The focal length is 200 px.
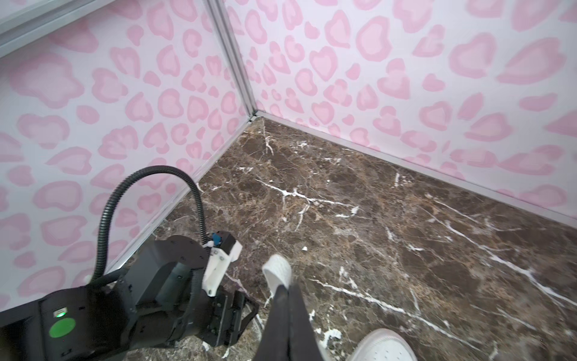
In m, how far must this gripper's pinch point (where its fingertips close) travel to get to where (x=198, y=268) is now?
0.18

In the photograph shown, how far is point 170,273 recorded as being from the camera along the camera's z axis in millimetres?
221

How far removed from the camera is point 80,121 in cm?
41.1

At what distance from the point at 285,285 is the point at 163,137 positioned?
59.5 cm

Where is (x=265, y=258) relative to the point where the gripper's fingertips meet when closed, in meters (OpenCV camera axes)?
(-0.047, 0.110, 0.354)

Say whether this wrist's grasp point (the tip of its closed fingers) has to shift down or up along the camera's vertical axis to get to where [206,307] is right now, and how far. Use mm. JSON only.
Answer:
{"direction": "down", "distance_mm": 120}

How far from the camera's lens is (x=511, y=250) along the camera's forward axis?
14.74 inches

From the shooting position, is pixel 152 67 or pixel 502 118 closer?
pixel 502 118

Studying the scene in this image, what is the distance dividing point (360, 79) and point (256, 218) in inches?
15.35

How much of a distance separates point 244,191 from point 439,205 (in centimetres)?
46.3

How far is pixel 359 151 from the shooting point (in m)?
0.56

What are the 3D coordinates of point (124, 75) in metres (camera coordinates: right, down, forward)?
(-0.356, -0.215, 0.440)

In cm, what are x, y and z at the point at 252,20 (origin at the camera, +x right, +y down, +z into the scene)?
(-8.8, -37.9, 50.7)

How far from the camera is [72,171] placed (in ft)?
1.41

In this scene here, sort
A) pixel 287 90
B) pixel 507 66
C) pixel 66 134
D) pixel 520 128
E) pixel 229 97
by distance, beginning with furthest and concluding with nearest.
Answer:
pixel 229 97 > pixel 287 90 > pixel 66 134 > pixel 520 128 > pixel 507 66

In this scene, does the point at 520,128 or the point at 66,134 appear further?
the point at 66,134

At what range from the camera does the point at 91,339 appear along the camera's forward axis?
0.592 ft

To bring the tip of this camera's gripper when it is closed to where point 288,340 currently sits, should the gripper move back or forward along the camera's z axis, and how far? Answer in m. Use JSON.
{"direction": "back", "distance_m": 0.030}

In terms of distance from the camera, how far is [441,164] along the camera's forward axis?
484 millimetres

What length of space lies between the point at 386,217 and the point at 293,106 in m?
0.41

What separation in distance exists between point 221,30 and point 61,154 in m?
0.46

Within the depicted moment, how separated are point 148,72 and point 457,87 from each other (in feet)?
2.12

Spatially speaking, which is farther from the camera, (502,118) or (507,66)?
(502,118)

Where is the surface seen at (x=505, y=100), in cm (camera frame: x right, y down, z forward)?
(36.6, -12.7, 33.7)

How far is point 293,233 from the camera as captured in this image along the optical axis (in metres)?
0.47

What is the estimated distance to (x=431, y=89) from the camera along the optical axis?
39.0cm

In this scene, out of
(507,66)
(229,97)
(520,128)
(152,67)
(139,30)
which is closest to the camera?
(507,66)
